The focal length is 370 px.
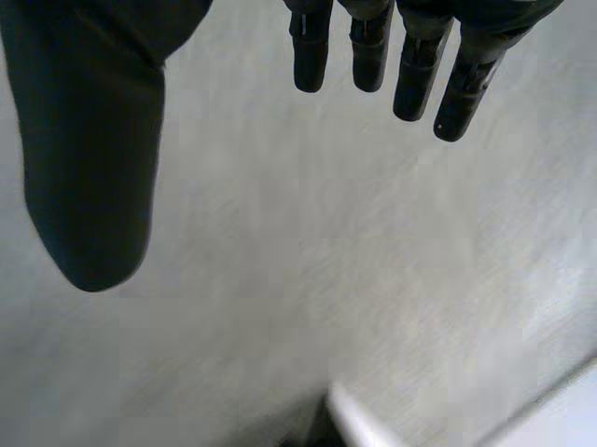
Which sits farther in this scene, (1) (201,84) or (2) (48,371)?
(2) (48,371)

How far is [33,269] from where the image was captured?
673 mm

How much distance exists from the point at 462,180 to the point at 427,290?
352 mm

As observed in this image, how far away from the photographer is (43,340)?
2.486 feet

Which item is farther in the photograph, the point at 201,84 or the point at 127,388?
the point at 127,388

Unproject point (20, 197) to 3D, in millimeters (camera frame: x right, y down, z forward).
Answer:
(-464, -38, 614)

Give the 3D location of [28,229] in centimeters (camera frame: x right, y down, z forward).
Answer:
(-46.8, 1.6, 63.8)

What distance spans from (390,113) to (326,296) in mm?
482

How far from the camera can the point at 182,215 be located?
0.728m

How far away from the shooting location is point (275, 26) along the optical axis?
627 mm

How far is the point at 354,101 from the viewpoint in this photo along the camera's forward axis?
738mm

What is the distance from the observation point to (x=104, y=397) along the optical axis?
0.883 m

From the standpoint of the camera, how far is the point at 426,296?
43.50 inches

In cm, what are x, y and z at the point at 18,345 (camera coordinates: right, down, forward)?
(-56.0, 25.2, 73.5)

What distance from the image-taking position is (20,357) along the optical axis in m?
0.750

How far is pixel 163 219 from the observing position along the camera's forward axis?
0.719 metres

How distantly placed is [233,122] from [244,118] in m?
0.022

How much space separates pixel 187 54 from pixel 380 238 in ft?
1.980

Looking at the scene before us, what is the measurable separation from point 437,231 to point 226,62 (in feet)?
2.257

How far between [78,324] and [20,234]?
0.235 meters

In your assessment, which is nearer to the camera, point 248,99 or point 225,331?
point 248,99
